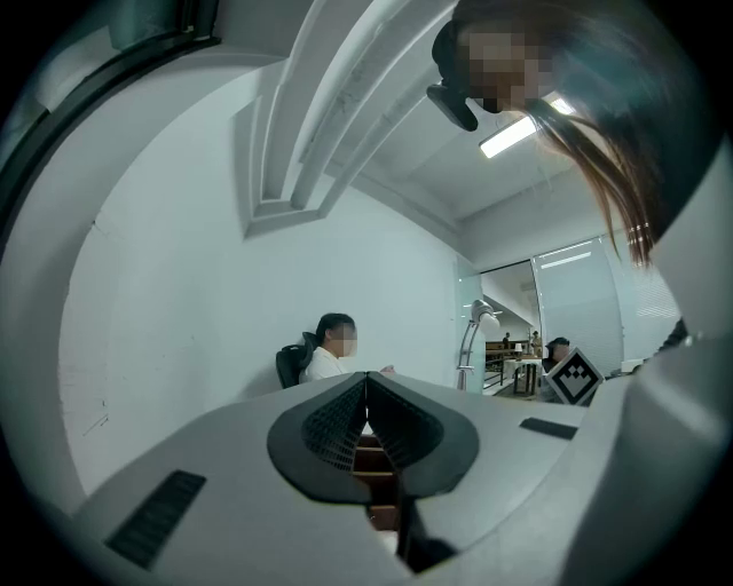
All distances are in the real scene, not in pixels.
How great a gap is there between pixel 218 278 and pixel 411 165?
2578 millimetres

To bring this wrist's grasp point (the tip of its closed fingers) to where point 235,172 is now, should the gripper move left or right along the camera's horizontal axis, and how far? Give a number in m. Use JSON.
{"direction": "left", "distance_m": 0.533}

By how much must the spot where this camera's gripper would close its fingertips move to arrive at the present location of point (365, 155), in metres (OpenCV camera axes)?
(-0.001, -0.806, 0.717)

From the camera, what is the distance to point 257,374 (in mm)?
915

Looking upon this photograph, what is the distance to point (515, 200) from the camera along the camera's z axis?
7.593 feet

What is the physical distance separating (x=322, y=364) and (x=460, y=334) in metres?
2.105

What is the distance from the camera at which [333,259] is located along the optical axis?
54.06 inches

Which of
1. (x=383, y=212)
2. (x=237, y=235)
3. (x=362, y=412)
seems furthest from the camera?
(x=383, y=212)

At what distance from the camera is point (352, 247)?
4.897 feet

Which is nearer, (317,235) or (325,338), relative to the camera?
(325,338)

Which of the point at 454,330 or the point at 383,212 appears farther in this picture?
the point at 454,330

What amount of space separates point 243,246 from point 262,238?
0.485 ft

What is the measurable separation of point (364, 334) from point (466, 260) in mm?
2379

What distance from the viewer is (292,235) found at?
1226 mm

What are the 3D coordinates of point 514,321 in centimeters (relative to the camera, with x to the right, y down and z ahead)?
(399.5, 85.1, 372.4)

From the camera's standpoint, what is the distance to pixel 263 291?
41.23 inches

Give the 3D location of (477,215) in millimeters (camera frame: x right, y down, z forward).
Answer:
(2245, -1474, 2956)

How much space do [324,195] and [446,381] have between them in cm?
242.2

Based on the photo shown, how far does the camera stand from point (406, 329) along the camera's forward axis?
1634mm

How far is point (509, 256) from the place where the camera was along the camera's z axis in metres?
2.382

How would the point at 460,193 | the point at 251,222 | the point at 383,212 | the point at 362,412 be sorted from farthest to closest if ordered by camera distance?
the point at 460,193 → the point at 383,212 → the point at 251,222 → the point at 362,412

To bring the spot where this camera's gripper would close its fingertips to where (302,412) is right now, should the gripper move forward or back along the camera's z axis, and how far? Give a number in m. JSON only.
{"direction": "back", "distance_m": 0.049}

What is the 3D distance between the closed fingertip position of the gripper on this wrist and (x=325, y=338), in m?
0.912

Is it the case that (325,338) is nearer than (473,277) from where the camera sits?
Yes

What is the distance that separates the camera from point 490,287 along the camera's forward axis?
304.8cm

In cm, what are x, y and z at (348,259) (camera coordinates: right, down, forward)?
(-13.6, -25.5, 144.7)

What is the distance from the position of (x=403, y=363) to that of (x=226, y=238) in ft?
5.401
